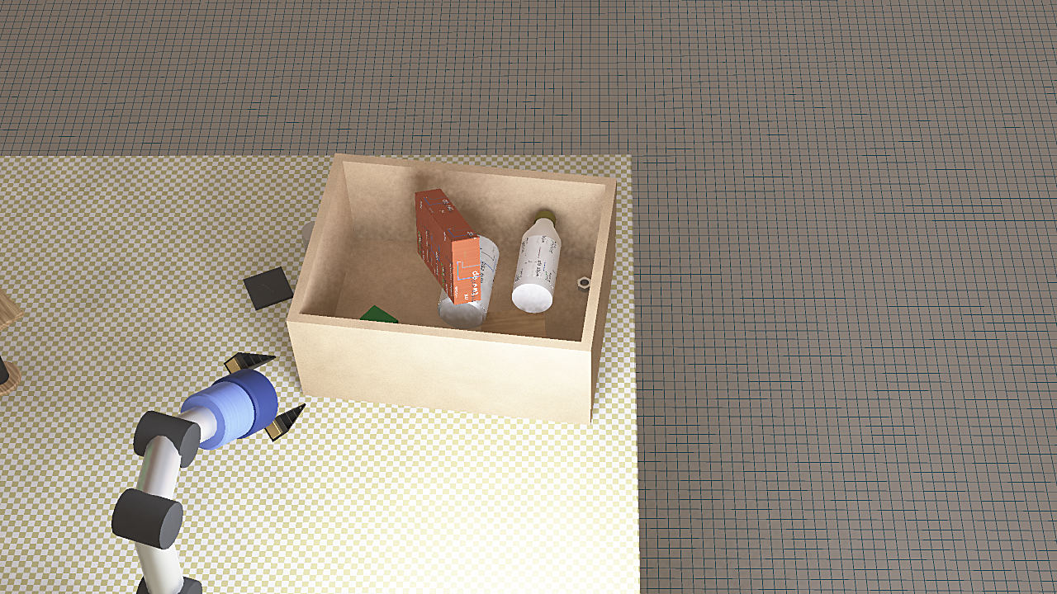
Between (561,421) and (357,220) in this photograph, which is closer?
(561,421)

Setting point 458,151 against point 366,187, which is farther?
point 458,151

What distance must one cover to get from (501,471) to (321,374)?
0.28 metres

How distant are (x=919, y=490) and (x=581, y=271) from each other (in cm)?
84.7

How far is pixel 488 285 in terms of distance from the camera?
2276mm

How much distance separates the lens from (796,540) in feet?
9.40

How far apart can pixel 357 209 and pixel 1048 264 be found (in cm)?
146.0

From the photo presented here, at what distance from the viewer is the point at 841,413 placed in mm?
3023

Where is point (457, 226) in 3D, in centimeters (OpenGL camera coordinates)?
(-9.3, 9.3, -221.4)

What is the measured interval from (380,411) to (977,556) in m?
1.13

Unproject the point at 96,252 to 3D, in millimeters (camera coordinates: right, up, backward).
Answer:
(-642, 66, -2504)

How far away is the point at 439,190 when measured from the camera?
7.611ft

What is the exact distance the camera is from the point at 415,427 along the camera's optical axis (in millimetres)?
2296

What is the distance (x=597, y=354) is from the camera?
2289 mm

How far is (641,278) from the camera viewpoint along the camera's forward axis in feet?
10.58

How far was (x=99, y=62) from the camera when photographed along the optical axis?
363.2cm

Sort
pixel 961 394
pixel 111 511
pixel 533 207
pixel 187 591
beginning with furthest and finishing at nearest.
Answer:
1. pixel 961 394
2. pixel 533 207
3. pixel 111 511
4. pixel 187 591

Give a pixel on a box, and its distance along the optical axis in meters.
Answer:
(448, 246), 2.192 meters
